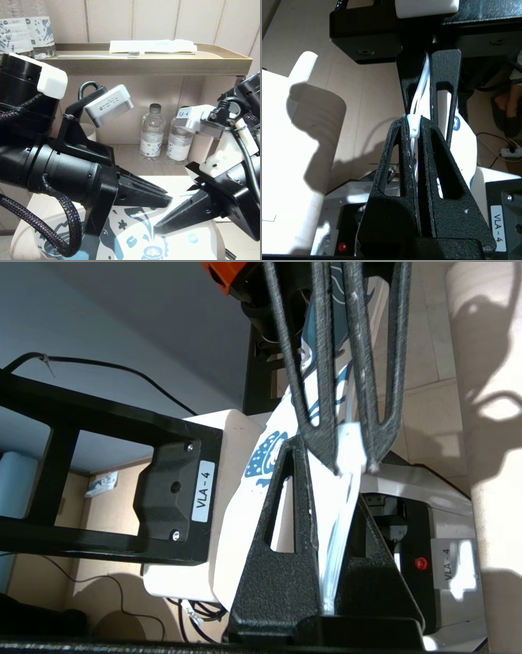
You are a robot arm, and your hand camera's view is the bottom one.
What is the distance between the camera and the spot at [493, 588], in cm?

25 cm

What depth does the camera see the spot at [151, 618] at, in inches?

54 in

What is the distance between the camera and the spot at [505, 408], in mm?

270 mm

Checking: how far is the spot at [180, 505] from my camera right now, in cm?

22 cm

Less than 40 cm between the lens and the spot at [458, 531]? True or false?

False

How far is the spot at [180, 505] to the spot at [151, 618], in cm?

134 cm

